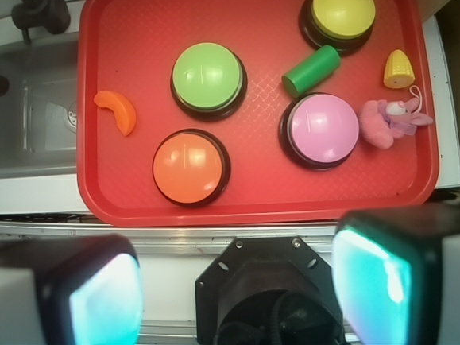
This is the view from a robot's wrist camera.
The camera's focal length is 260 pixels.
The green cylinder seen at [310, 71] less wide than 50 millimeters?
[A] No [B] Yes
B
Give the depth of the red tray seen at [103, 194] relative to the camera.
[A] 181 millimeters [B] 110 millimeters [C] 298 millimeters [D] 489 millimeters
C
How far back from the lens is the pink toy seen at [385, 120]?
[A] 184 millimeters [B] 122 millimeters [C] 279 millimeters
C
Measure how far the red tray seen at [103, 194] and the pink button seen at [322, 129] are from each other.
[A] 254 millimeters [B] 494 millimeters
A
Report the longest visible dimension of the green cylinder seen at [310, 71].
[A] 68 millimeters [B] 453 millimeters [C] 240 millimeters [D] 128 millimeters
A
